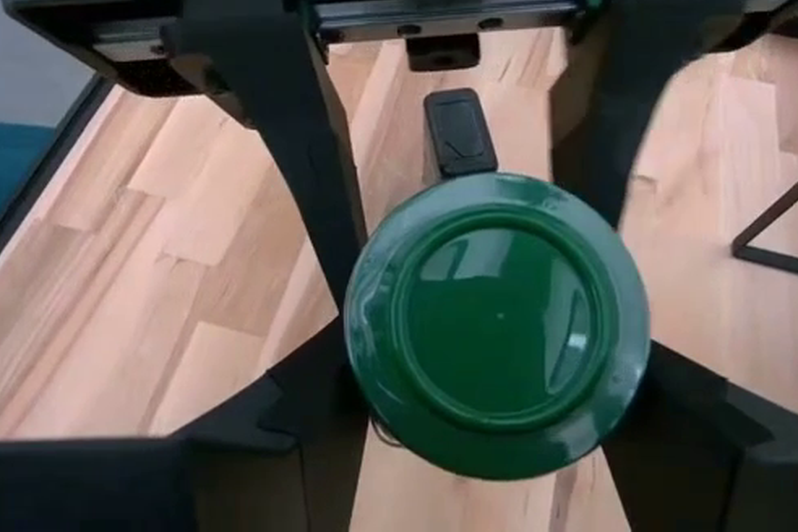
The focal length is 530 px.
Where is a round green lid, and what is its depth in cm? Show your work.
Location: (497, 315)
Edges: (432, 189), (563, 464)
Apparent size = sqrt((563 - 432)^2 + (464 - 189)^2) = 305 px
True size: about 4.5 cm
Distance = focal length * true size / apparent size = 530 * 4.5 / 305 = 7.8 cm
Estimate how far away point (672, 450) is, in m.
0.072
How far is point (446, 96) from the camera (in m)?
0.292
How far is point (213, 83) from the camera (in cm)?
11.8
